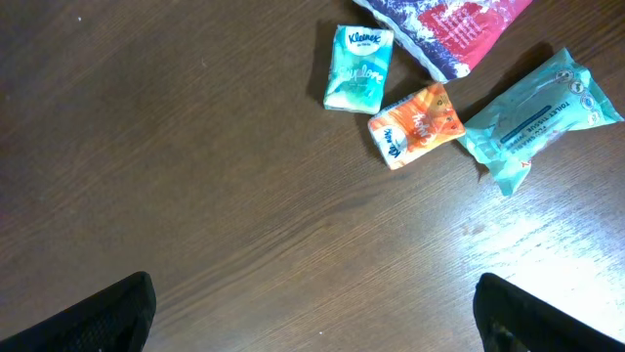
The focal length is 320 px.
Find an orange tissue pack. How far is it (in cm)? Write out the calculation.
Position in the image: (415, 124)
Edge pixels: (377, 146), (452, 106)
Size in the image = sqrt((452 - 377)**2 + (146 - 106)**2) = 85 px
True size ~ 7.4 cm
Distance = focal length * true size / size in the image = 320 * 7.4 / 85 = 27.9 cm
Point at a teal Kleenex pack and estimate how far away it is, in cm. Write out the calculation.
Position in the image: (358, 66)
Edge pixels: (351, 111), (366, 27)
Size in the image = sqrt((366 - 351)**2 + (111 - 27)**2) = 85 px
True size ~ 7.5 cm
Distance = focal length * true size / size in the image = 320 * 7.5 / 85 = 28.2 cm
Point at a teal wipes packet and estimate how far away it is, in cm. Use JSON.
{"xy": [533, 116], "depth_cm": 27.4}
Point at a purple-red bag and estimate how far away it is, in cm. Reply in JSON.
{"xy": [440, 23], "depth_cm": 25.2}
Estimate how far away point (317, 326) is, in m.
0.352
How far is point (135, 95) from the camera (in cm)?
33.2
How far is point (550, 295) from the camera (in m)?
0.334
